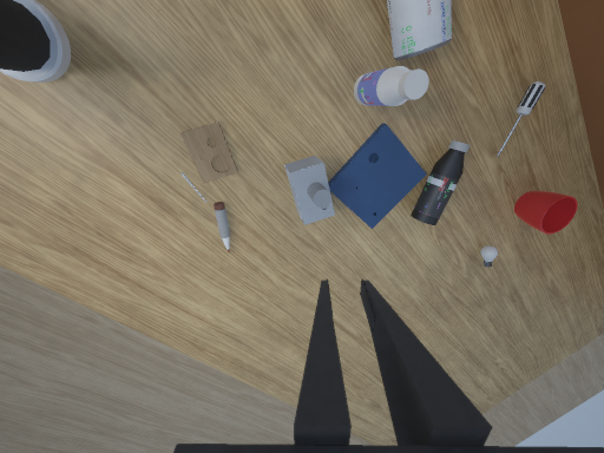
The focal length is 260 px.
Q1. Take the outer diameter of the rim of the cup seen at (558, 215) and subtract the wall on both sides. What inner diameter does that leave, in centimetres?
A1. 7.4 centimetres

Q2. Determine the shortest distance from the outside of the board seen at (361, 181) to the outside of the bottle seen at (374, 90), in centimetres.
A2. 3.6 centimetres

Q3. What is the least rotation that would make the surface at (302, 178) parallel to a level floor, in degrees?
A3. 0°

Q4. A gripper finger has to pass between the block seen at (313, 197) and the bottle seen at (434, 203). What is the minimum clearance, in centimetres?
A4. 17.1 centimetres

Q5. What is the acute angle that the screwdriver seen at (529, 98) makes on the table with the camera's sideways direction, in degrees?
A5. 72°

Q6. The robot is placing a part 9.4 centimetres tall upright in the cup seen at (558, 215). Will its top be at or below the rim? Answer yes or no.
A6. No

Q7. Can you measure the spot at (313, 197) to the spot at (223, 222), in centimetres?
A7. 16.6 centimetres

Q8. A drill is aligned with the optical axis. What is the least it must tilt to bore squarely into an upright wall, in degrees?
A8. 62°

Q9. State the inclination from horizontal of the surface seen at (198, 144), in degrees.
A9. 0°

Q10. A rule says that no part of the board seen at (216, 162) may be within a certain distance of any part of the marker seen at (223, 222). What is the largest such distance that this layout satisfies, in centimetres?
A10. 3.7 centimetres

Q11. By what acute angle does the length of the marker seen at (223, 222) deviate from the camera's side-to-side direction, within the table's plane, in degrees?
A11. 87°

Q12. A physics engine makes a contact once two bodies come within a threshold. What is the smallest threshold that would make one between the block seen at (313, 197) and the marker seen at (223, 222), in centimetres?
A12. 11.3 centimetres

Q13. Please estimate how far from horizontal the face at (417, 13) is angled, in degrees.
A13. 37°

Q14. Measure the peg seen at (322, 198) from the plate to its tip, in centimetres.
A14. 3.8 centimetres

